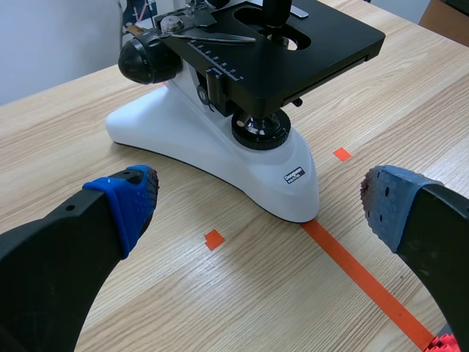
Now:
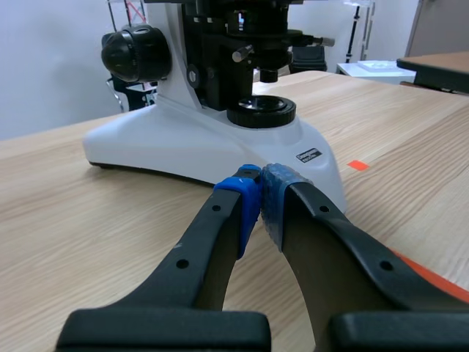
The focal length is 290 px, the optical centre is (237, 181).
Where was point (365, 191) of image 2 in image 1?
[339, 187]
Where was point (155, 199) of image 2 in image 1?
[172, 184]
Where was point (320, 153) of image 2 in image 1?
[304, 172]
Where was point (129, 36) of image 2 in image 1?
[141, 47]
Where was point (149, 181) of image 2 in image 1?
[166, 163]
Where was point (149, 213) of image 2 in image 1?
[169, 200]
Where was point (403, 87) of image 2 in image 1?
[422, 31]
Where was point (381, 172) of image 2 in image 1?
[359, 164]
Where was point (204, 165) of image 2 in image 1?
[211, 165]
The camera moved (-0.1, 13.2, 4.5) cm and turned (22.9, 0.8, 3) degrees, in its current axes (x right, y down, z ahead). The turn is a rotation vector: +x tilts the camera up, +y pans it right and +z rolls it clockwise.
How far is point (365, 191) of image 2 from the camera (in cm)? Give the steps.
Match in image 1: (339, 187)
Lens distortion: small
Corrected for the turn = (339, 187) rotated by (-22.9, -0.8, -3) degrees = (347, 304)
Disparity in y = 304 - 191 = 113 px
Pixels from centre = 304 - 181 = 123 px
Depth = (focal length · move down - pixels from centre · move ahead) / disparity = (290 · 13.2 - 123 · 4.5) / 113 = (3828 - 553.5) / 113 = 3274.5 / 113 = 29.0 cm
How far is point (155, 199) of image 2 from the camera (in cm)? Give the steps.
Match in image 1: (172, 184)
Lens distortion: small
Corrected for the turn = (172, 184) rotated by (-22.9, -0.8, -3) degrees = (165, 311)
Disparity in y = 311 - 199 = 112 px
Pixels from centre = 311 - 181 = 130 px
Depth = (focal length · move down - pixels from centre · move ahead) / disparity = (290 · 13.2 - 130 · 4.5) / 112 = (3828 - 585) / 112 = 3243 / 112 = 29.0 cm
